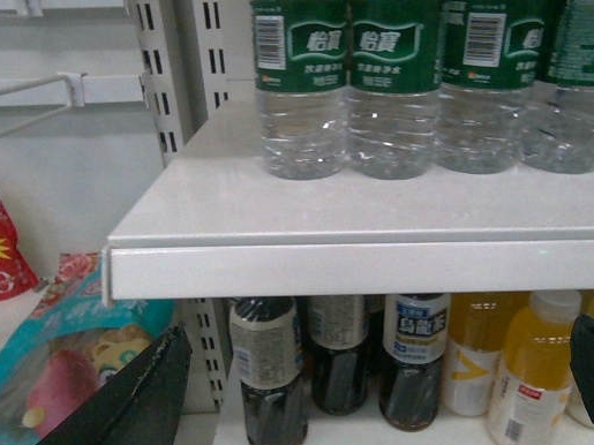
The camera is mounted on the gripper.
the camera and pixel (46, 30) less than 100cm apart? Return a boolean.
True
does pixel (10, 16) exceed 100cm in distance from the camera
Return a boolean.
False
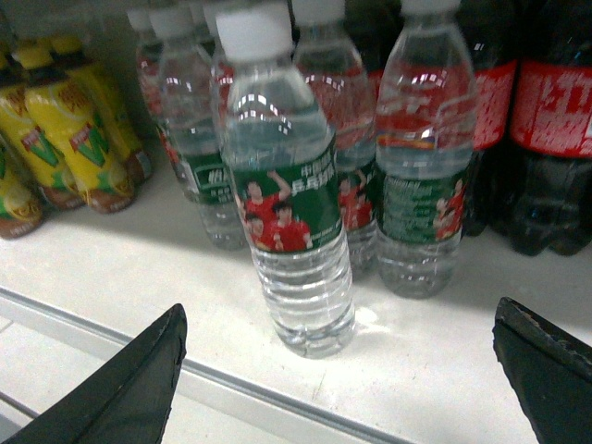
the camera and pixel (326, 30) less than 50cm apart? Return a boolean.
True
does pixel (9, 133) exceed 20cm in distance from the camera
Return a boolean.
True
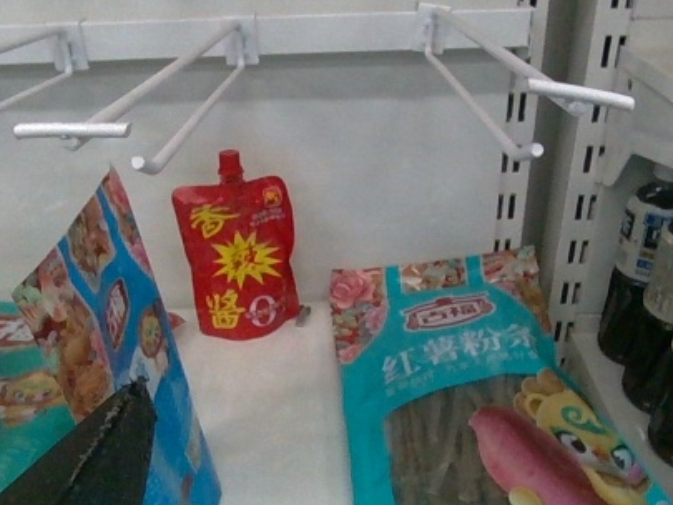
the camera and pixel (157, 397) less than 81cm apart? Return a boolean.
True
does pixel (281, 401) exceed 30cm in distance from the camera
Return a boolean.
True
